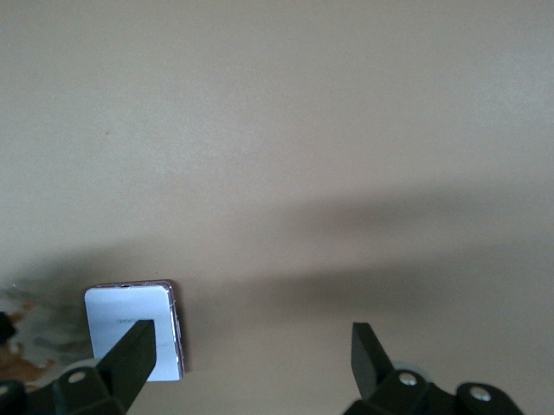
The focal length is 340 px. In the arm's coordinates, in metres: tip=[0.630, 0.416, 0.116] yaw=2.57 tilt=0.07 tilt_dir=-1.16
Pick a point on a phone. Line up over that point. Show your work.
Phone: at (116, 304)
Spot straight below the gripper: (273, 269)
Error right in the picture ≈ -0.129 m
Error up in the picture ≈ -0.026 m
Picture right, in the arm's axes = (cos(yaw), sin(yaw)) = (cos(2.57), sin(2.57)) = (-0.841, 0.541)
Picture up, in the arm's axes = (-sin(yaw), cos(yaw)) = (-0.541, -0.841)
Move = error right * picture right + error up * picture up = -0.129 * (-0.841, 0.541) + (-0.026) * (-0.541, -0.841) = (0.123, -0.048) m
New position = tip + move = (0.630, 0.416) + (0.123, -0.048) = (0.753, 0.368) m
Length of the move = sqrt(0.123^2 + (-0.048)^2) = 0.132 m
Lined up before the move (within 0.02 m)? 0.132 >= 0.02, so no
